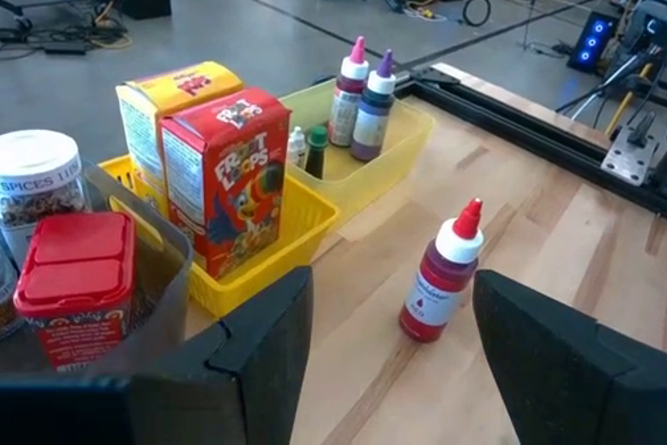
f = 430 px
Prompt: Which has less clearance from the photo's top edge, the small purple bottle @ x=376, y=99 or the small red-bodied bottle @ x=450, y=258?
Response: the small purple bottle

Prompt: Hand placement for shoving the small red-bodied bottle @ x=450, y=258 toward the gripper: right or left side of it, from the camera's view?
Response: right

